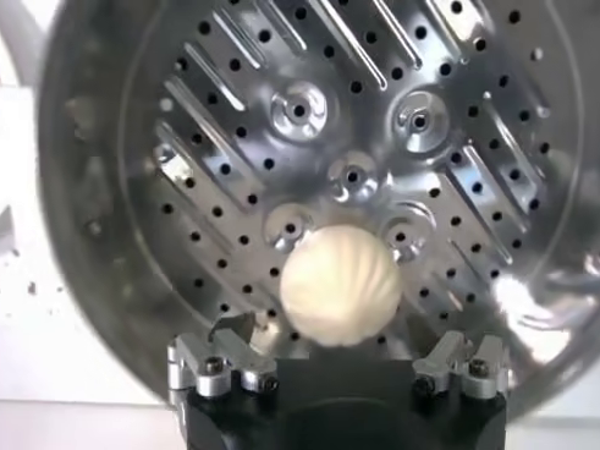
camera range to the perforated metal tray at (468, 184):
24.9 centimetres.
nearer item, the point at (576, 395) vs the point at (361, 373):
The point at (361, 373).
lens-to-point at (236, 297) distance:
27.8 centimetres.
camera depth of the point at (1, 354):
47.6 centimetres.
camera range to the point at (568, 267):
23.7 centimetres.
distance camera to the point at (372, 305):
23.1 centimetres.
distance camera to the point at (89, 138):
20.8 centimetres.
